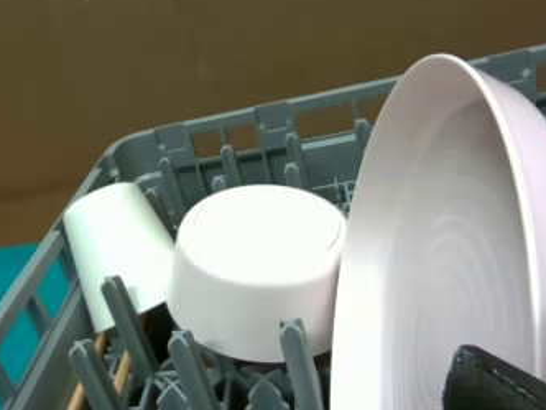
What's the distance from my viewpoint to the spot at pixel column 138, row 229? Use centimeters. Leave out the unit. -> 34
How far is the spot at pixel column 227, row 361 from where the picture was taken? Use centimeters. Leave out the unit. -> 30
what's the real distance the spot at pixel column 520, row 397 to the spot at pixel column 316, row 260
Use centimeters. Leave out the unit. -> 20
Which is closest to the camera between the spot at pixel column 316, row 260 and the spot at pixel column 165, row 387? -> spot at pixel column 316, row 260
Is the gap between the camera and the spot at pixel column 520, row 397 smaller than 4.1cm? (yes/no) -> No.
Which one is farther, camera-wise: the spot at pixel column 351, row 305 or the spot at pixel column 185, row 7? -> spot at pixel column 185, row 7
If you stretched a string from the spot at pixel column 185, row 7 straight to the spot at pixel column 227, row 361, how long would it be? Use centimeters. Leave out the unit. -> 39
